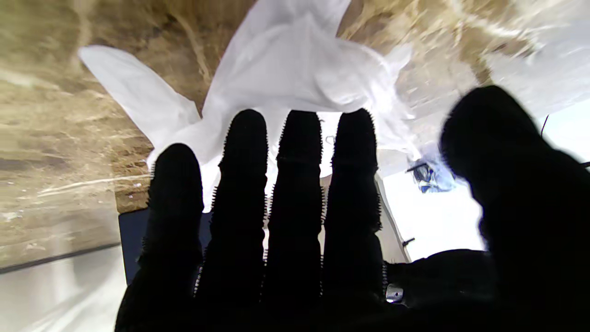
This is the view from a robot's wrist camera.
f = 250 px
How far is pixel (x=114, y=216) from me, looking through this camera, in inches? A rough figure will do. 11 in.
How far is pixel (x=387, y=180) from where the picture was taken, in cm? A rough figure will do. 123 cm.
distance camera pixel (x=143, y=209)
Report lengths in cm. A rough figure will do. 28 cm.
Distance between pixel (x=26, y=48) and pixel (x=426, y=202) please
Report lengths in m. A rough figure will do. 1.43 m.
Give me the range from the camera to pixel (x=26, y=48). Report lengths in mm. 71 mm.
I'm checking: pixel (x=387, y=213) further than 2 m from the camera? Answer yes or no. No.
